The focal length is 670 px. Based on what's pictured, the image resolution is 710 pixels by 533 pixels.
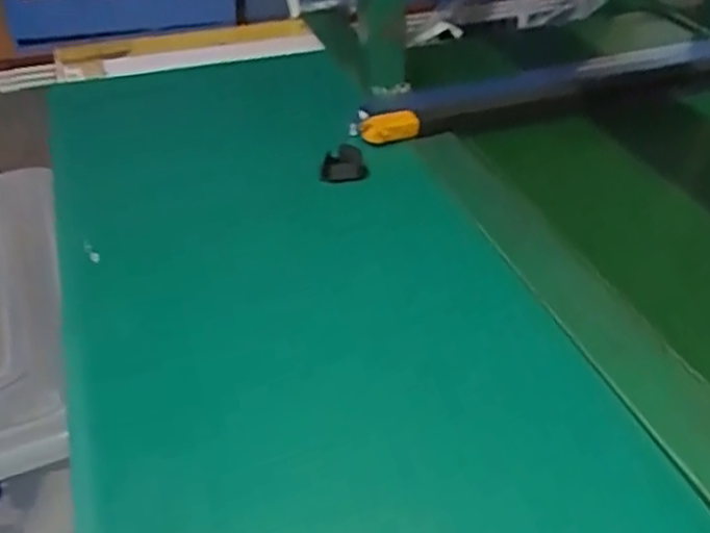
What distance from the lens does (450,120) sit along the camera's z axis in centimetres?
62.3

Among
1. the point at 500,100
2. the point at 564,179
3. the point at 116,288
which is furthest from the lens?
the point at 116,288

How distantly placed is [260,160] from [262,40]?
25.6cm

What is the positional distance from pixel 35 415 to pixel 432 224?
525 mm

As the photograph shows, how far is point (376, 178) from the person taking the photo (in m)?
0.681

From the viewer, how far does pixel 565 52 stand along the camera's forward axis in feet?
3.062

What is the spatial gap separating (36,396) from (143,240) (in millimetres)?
337

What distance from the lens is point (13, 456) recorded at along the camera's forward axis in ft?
2.495

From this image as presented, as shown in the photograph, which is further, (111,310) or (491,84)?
(111,310)

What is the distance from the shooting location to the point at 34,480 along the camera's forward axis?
931 millimetres

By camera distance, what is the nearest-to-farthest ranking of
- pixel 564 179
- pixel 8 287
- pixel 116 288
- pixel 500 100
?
pixel 500 100 → pixel 564 179 → pixel 8 287 → pixel 116 288

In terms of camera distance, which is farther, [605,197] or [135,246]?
[135,246]

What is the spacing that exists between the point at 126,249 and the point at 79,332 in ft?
0.754

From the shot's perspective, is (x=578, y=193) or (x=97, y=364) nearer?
(x=578, y=193)

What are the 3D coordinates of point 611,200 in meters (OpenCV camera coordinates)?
(0.295, -0.076, 0.767)

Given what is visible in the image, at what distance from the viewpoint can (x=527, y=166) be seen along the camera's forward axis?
694 mm

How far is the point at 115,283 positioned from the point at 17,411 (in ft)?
1.193

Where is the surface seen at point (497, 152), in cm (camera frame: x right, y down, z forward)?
(14.1, -11.3, 66.2)

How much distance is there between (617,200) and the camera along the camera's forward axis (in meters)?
0.771

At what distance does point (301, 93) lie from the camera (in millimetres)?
887

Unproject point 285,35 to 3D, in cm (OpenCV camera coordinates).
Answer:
(-8.5, -28.3, 81.8)

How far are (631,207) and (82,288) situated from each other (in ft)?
2.957

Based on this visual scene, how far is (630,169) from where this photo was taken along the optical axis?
0.752 metres
